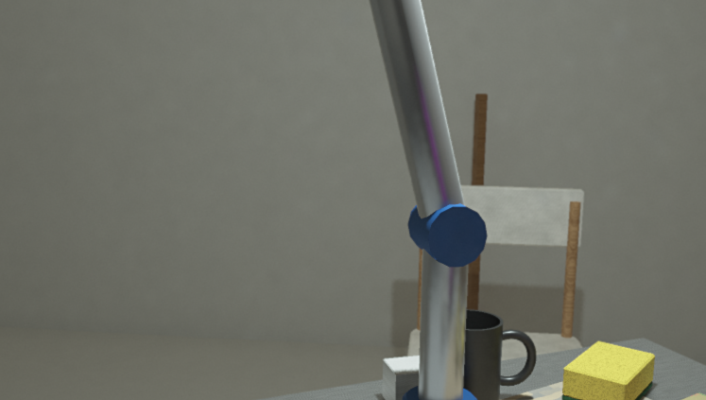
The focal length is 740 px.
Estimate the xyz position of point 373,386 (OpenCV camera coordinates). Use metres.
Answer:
(0.023, 0.204, 0.806)

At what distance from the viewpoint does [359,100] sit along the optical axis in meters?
2.96

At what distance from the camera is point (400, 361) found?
766mm

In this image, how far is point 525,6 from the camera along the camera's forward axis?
9.252 feet

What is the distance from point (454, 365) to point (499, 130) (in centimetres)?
232.8

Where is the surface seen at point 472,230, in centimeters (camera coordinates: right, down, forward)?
(10.5, 2.7, 64.5)

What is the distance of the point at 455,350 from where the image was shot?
670 millimetres

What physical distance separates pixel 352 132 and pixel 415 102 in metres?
2.36

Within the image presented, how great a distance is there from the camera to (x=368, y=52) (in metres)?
2.92

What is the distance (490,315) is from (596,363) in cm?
12.4

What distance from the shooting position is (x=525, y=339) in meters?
0.76

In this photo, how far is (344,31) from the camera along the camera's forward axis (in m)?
2.92

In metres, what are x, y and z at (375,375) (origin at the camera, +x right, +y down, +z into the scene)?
(0.087, 0.670, 2.808)

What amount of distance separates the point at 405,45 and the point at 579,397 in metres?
0.41

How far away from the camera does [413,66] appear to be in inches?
24.32

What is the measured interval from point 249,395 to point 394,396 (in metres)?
1.99

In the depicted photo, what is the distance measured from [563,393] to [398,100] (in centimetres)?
36.9

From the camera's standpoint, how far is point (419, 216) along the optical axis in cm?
66.9
